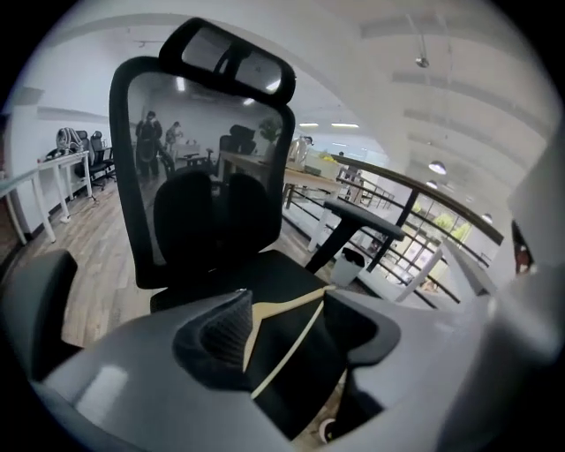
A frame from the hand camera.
Determine whether the point at column 227, row 157 is located at a distance greater than 50 centimeters from the camera.

No.

Now find how far the point at column 207, row 174 is from the point at column 207, row 182.

2.0 centimeters.

Checking: how far is the point at column 256, row 161 from my camera right now?

37.7 centimeters.

Which object, the point at column 207, row 182 or the point at column 286, row 186, has more distance to the camera?

The point at column 286, row 186.

Say which is nearer to the lens: the point at column 371, row 290 or the point at column 207, row 174.

The point at column 207, row 174.

